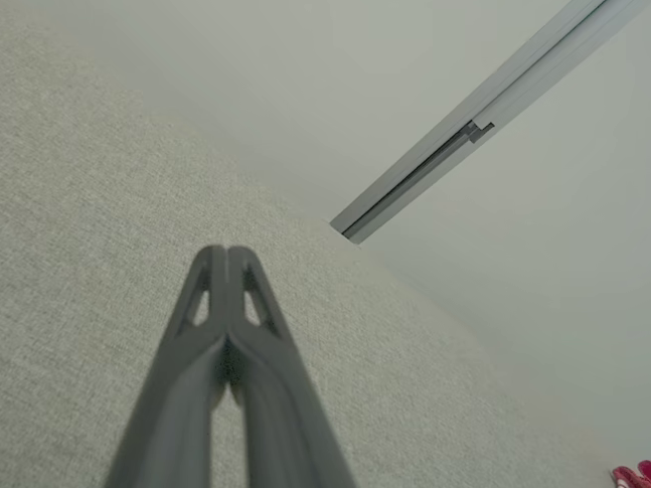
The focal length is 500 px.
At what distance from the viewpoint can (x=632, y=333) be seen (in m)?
0.919

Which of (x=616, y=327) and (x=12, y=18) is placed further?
(x=616, y=327)

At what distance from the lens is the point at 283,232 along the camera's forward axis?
37.4 cm

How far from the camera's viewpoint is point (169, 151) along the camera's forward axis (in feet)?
1.115

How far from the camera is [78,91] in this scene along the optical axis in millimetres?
310

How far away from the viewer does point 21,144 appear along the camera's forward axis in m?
0.232

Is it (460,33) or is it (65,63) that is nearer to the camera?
(65,63)

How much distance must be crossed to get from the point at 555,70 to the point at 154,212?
0.603 meters

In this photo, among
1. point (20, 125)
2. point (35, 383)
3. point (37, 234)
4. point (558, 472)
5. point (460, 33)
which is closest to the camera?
point (35, 383)

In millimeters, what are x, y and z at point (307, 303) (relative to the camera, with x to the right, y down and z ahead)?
(-12, 38, 323)

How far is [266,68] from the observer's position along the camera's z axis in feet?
2.183

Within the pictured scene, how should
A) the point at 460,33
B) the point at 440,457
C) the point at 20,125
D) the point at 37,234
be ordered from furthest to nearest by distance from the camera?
the point at 460,33
the point at 440,457
the point at 20,125
the point at 37,234

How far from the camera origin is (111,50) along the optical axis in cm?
64.0

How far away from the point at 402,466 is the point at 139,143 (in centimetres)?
25.7

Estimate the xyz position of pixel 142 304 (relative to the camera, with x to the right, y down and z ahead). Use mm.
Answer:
(-86, 29, 222)

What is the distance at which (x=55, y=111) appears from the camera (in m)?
0.273

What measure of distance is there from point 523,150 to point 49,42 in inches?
24.78

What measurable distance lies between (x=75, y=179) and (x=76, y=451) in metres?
0.144

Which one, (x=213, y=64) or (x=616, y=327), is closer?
(x=213, y=64)

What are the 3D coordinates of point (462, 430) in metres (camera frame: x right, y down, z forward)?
(0.092, 0.128, 0.360)

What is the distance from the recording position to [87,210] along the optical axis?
235mm

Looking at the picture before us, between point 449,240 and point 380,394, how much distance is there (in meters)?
0.543

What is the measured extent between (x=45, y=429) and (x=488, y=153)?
0.699 metres
